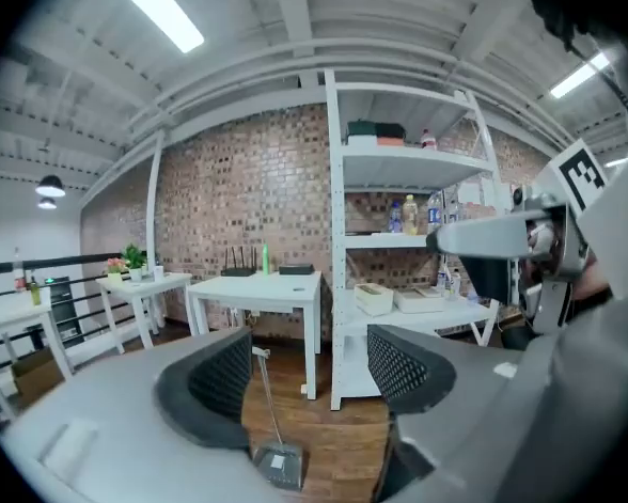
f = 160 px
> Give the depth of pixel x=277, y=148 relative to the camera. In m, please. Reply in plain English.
1.31m from the camera.
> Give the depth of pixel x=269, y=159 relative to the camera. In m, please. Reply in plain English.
1.32m from the camera.
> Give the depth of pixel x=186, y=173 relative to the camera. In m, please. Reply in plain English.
1.43m from the camera.
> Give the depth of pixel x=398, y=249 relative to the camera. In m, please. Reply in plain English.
1.24m from the camera.
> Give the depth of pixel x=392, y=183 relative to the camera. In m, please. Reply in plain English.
1.09m from the camera.
